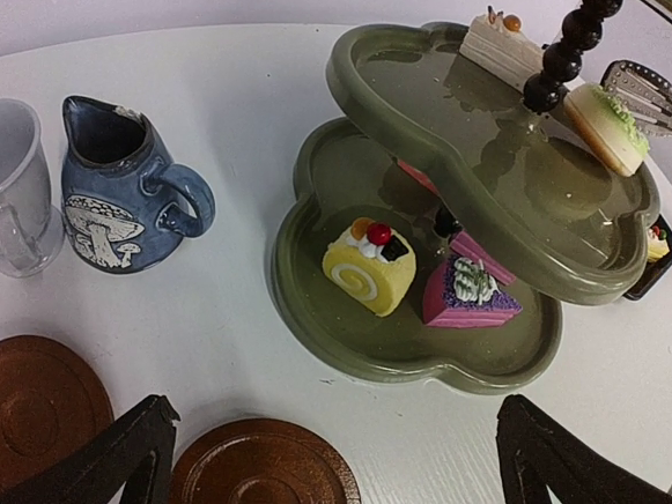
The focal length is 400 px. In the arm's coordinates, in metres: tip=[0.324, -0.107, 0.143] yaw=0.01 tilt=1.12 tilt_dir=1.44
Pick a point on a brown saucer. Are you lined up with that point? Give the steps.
Brown saucer: pixel (250, 460)
Spot straight below the gripper: (274, 453)
Gap right in the image ≈ -0.013 m
Gap up in the image ≈ -0.006 m
Image right, in the arm's axes = (cos(yaw), sin(yaw)) = (cos(0.01), sin(0.01)) = (1.000, 0.010)
Image up, in the arm's axes = (-sin(yaw), cos(yaw)) = (-0.010, 1.000)
Move = gap right × image right + gap up × image up = -0.013 × (1.000, 0.010) + (-0.006) × (-0.010, 1.000) = (-0.013, -0.006) m
Target = tip + move = (0.324, -0.107) + (-0.013, -0.006) = (0.311, -0.113) m
Distance to move = √((-0.013)² + (-0.006)²) = 0.014 m
Lined up (within 0.02 m)? 0.014 < 0.02, so yes
